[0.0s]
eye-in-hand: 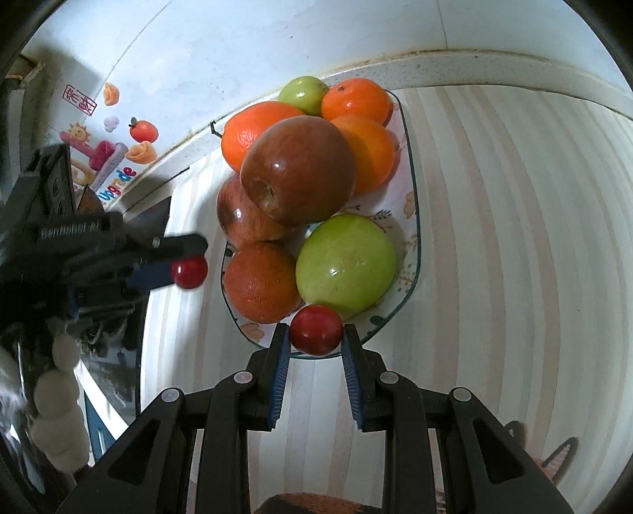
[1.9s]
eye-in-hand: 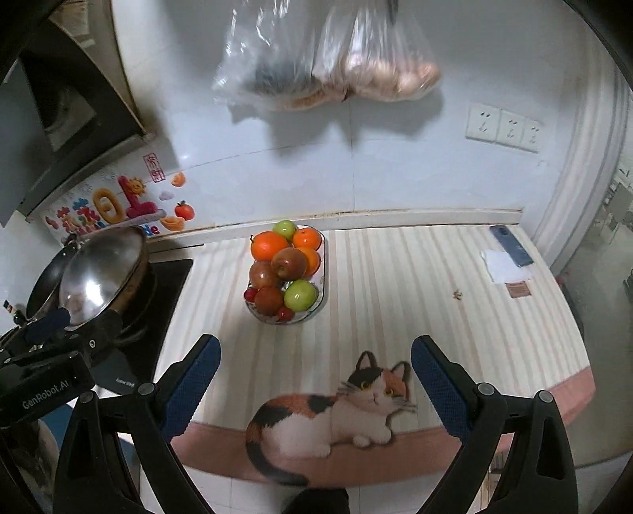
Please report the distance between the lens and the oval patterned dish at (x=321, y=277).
495 mm
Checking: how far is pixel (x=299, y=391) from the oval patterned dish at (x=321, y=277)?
229 mm
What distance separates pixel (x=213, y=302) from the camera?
511 mm
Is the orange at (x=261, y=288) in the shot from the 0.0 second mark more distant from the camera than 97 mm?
Yes
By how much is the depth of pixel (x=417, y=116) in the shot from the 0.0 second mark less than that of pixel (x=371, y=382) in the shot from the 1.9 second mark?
170 mm
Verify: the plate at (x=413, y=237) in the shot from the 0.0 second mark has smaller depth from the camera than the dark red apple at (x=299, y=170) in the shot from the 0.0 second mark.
No
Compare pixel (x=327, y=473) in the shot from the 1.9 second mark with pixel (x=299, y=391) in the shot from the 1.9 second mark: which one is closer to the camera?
Pixel (x=327, y=473) in the shot from the 1.9 second mark
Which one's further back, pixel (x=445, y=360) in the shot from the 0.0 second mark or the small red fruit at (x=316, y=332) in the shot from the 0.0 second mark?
Pixel (x=445, y=360) in the shot from the 0.0 second mark
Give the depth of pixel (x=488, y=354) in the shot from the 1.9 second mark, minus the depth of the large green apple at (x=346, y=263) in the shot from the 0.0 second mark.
230 mm
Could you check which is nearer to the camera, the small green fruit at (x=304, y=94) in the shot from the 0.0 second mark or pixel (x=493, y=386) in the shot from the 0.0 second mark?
Pixel (x=493, y=386) in the shot from the 0.0 second mark
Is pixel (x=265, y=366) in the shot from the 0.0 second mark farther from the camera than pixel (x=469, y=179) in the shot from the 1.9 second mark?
No
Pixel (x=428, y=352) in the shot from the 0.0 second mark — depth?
139 mm
